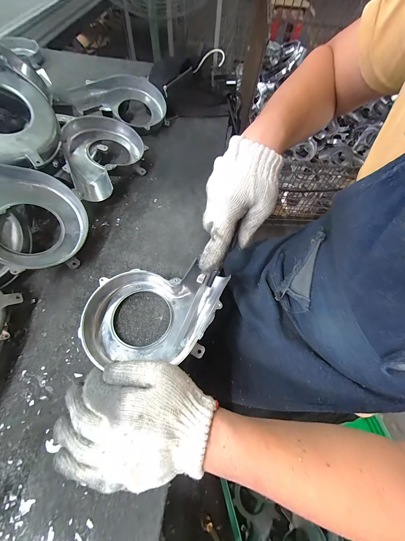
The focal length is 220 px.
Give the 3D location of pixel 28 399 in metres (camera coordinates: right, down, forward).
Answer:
(-0.210, 0.155, 0.261)

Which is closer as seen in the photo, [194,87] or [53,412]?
[53,412]

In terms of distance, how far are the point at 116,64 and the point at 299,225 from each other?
107.3cm

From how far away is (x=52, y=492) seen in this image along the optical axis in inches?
8.93

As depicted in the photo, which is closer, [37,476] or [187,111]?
[37,476]

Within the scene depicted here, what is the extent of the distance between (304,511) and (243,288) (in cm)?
27.3

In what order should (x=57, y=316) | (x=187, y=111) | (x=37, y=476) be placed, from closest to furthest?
(x=37, y=476) < (x=57, y=316) < (x=187, y=111)

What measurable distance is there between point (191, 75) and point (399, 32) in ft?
1.740

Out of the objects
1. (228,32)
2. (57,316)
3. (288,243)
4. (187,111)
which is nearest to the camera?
(57,316)

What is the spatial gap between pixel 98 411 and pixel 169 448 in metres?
0.078

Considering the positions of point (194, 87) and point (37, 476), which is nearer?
point (37, 476)

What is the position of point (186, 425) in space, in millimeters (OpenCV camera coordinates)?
(-16, 152, 214)

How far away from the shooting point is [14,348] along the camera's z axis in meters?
0.287

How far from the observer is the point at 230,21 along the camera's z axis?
1.330 m

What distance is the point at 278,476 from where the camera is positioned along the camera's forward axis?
0.697ft

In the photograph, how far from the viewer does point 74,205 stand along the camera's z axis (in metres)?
0.356

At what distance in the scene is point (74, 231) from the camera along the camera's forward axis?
0.358 m

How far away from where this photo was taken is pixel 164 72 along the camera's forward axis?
22.24 inches

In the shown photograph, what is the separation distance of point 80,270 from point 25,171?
0.166 metres

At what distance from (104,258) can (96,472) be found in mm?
267

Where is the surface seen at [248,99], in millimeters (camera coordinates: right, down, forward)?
(163, -606, 755)

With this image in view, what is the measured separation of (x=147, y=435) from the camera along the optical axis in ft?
0.659

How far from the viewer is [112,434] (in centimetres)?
20.2
